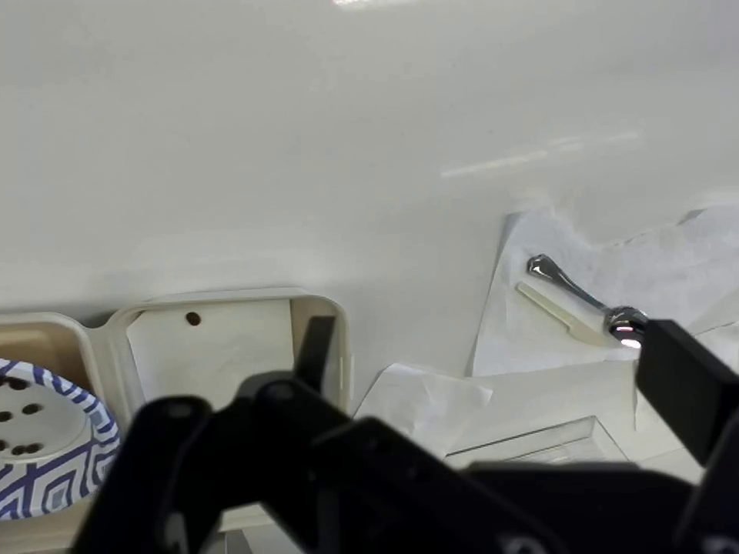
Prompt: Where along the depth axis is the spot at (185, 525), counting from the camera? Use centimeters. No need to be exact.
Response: 9

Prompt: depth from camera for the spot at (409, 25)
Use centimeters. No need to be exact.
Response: 34

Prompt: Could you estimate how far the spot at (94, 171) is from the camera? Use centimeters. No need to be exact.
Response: 34

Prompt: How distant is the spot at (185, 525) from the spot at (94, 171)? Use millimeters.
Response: 309

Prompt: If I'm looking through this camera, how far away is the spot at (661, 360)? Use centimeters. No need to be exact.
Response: 15

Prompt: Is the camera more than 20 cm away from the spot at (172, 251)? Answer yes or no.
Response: Yes

